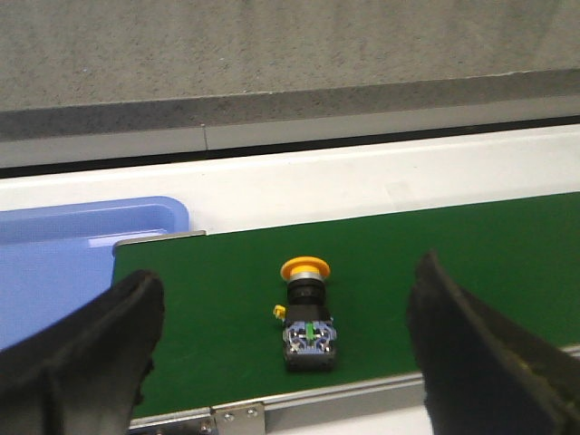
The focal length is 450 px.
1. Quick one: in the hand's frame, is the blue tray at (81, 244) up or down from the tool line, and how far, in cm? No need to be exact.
13 cm down
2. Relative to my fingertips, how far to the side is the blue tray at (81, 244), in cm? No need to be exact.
21 cm to the left
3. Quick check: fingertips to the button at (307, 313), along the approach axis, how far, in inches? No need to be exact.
~7 in
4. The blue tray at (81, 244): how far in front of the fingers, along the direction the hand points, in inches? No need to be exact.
~13 in
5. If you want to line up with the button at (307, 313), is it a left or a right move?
right
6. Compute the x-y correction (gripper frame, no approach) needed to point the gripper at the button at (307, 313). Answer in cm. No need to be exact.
1 cm to the right; 11 cm down
